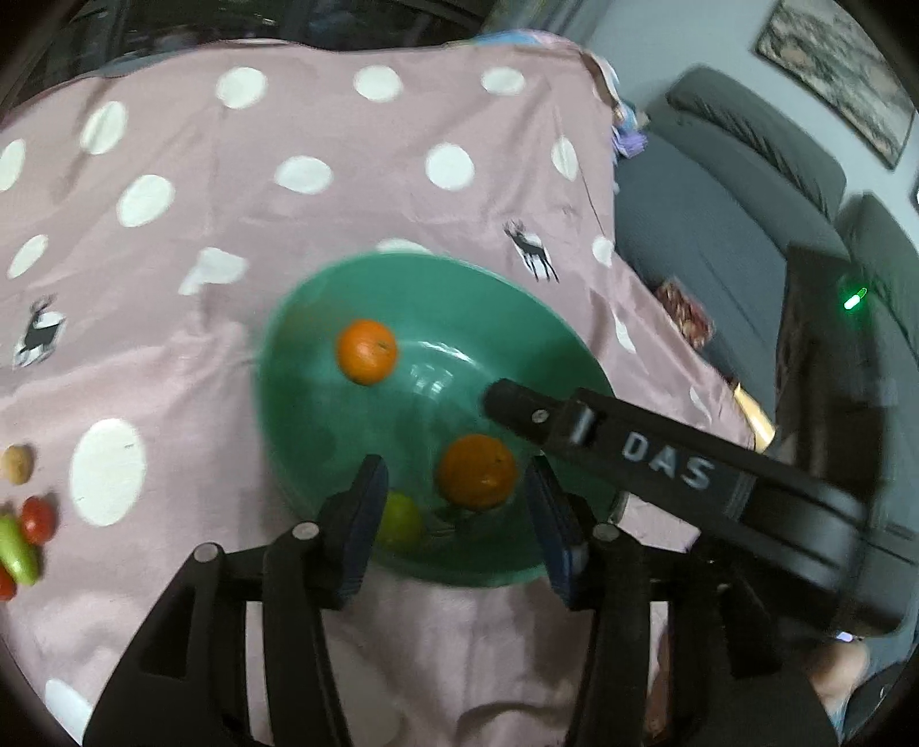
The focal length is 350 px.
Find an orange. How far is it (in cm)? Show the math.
Pixel: (477, 473)
Edge pixels: (440, 459), (514, 484)
Size in the image = √((514 - 440)² + (484 - 459)²) = 78 px
Physical size ≈ 4.4 cm
Depth = focal length × physical size / size in the image = 350 × 4.4 / 78 = 19.7 cm
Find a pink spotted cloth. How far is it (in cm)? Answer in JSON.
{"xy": [489, 135], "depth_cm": 41.9}
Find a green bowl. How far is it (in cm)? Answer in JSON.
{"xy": [464, 328], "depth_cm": 26.2}
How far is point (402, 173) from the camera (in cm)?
40.0
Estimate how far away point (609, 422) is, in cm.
7.1
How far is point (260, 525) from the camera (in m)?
0.136
